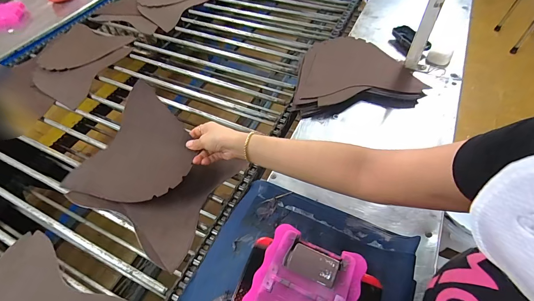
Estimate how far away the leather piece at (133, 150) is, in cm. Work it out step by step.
Endpoints: (148, 84), (69, 191)
True size ≈ 26.5 cm
Size in the image = √((148 − 69)² + (191 − 84)²) = 133 px
Focal length ≈ 290 px
Depth = focal length × true size / size in the image = 290 × 26.5 / 133 = 57.8 cm
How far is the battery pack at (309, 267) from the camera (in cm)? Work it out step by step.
Endpoints: (288, 254), (336, 274)
True size ≈ 5.8 cm
Size in the image = √((336 − 288)² + (274 − 254)²) = 52 px
Depth = focal length × true size / size in the image = 290 × 5.8 / 52 = 32.3 cm
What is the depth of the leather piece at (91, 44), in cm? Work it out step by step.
Endpoints: (37, 61), (133, 37)
True size ≈ 29.6 cm
Size in the image = √((133 − 37)² + (61 − 37)²) = 99 px
Depth = focal length × true size / size in the image = 290 × 29.6 / 99 = 86.7 cm
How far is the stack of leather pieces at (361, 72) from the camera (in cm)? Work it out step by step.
Endpoints: (292, 103), (430, 87)
True size ≈ 33.6 cm
Size in the image = √((430 − 292)² + (103 − 87)²) = 139 px
Depth = focal length × true size / size in the image = 290 × 33.6 / 139 = 70.1 cm
